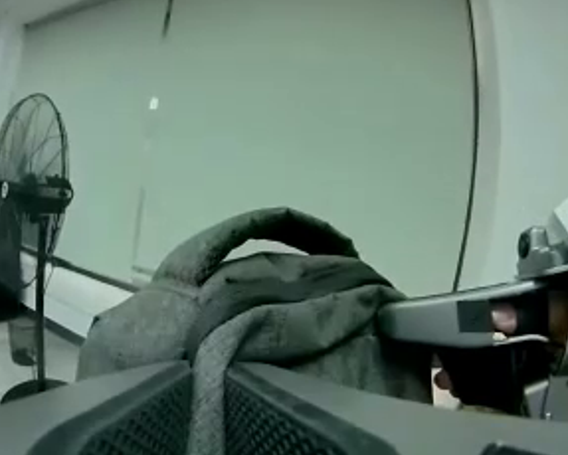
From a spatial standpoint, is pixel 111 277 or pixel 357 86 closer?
pixel 357 86

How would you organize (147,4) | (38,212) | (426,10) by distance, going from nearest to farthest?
(38,212), (426,10), (147,4)

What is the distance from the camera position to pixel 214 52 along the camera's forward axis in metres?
1.81

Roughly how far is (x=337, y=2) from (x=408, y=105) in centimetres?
80.3

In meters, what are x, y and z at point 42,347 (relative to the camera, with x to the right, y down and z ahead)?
(-1.184, 0.637, 1.139)

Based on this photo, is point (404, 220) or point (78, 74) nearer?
point (404, 220)

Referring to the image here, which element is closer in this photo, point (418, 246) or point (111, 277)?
point (418, 246)

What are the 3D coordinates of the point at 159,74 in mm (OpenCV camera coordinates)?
(-864, -1133, 1888)

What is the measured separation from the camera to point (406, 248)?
1.68 meters

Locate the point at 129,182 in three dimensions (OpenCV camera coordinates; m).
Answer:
(-1.107, -0.327, 1.951)

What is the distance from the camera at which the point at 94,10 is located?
1.99 m

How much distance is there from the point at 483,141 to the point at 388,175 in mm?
577

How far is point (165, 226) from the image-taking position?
1912 mm

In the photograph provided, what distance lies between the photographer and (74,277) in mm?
2007

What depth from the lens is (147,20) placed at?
74.60 inches

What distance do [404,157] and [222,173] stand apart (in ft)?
3.52

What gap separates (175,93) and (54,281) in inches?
70.63

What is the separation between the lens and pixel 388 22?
5.352 ft

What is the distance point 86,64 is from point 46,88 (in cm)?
56.2

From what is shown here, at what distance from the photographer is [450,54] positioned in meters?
1.59

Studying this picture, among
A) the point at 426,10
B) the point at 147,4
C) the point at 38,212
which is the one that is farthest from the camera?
the point at 147,4

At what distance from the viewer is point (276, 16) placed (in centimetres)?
173.7

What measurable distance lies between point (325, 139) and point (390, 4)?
3.216 feet
